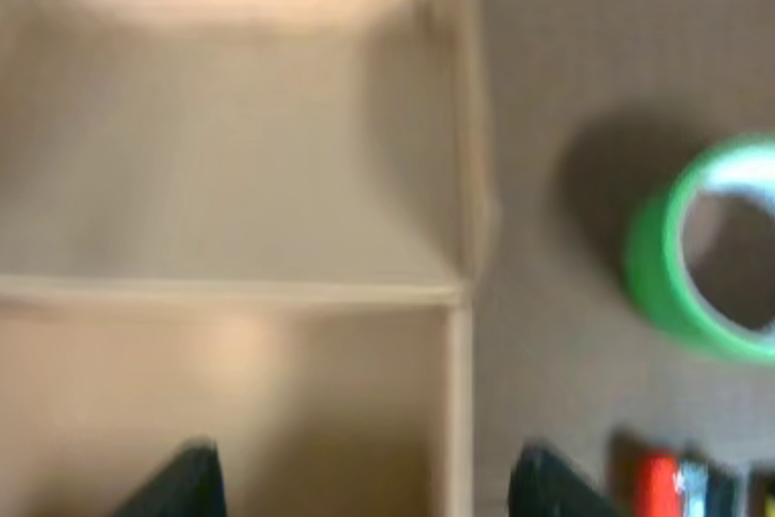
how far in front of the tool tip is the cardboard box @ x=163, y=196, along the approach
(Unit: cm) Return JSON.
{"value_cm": 15.8}
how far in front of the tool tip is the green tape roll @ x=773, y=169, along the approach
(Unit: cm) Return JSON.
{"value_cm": 20.2}
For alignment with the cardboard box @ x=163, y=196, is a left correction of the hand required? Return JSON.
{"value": true}
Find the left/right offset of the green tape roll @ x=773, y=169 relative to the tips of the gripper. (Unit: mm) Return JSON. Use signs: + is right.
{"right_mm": 175}
